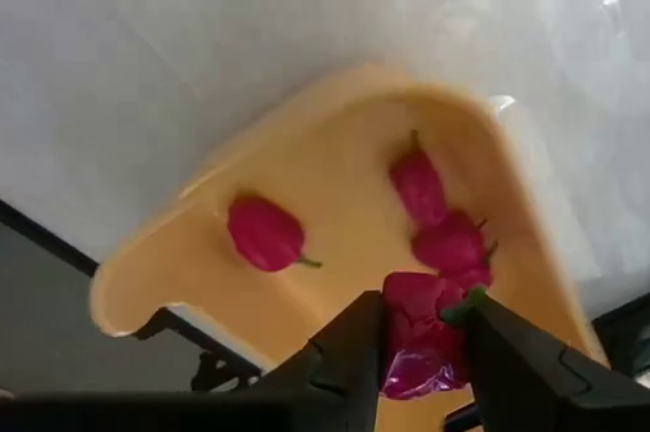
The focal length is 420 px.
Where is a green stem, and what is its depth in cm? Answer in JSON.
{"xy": [309, 262], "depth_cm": 23.8}
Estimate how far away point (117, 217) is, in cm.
20.8
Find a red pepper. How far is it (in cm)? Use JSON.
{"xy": [265, 230], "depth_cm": 20.0}
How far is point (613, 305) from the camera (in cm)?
31.4
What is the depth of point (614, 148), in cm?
22.9
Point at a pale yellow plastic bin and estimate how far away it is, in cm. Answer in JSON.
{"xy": [312, 158], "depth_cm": 20.2}
